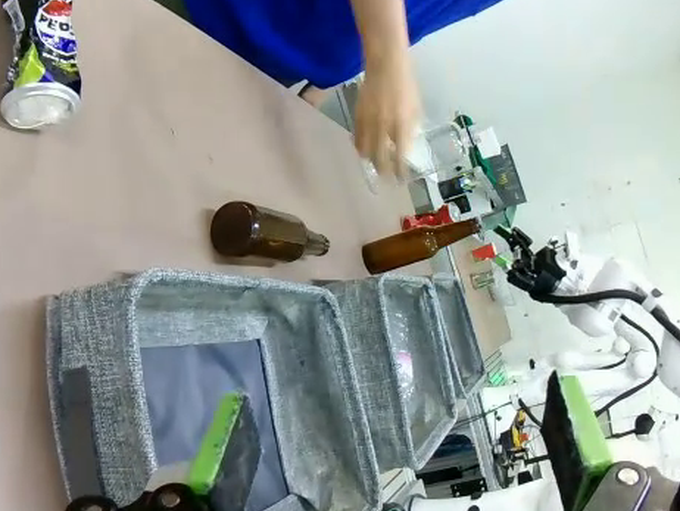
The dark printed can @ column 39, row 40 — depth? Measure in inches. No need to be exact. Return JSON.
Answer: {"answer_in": 12}
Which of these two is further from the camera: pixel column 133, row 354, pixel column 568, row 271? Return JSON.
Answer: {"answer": "pixel column 568, row 271"}
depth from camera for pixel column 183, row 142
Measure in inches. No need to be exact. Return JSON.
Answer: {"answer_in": 20}
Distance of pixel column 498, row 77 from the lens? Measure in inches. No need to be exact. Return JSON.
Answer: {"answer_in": 123}
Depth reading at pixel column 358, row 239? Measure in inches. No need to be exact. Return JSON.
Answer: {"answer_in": 35}
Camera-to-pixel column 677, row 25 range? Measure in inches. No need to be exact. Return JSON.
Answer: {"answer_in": 104}
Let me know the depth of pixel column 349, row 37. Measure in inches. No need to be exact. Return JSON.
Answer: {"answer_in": 30}
